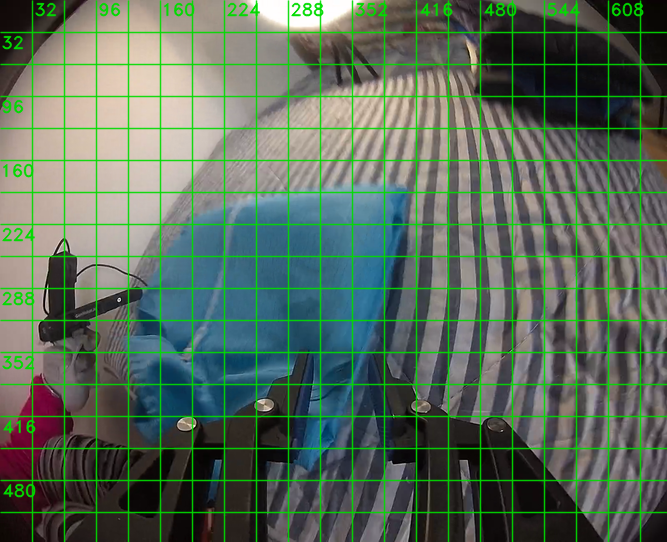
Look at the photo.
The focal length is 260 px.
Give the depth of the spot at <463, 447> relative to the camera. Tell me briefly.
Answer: Around 6.0 cm.
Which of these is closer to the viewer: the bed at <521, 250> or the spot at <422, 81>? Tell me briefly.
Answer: I'd say the bed at <521, 250>.
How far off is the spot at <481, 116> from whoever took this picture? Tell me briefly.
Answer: Maybe 21.6 cm.
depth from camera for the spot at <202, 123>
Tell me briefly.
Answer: It's roughly 56.4 cm from the lens.
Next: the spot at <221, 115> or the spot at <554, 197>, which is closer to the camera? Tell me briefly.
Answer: The spot at <554, 197> is closer to the camera.
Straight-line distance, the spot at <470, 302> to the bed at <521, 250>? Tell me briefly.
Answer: Just about 5.3 cm.
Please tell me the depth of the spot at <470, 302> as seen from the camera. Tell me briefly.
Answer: Close to 14.5 cm.
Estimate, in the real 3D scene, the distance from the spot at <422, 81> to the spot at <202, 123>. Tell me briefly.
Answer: 59.1 cm
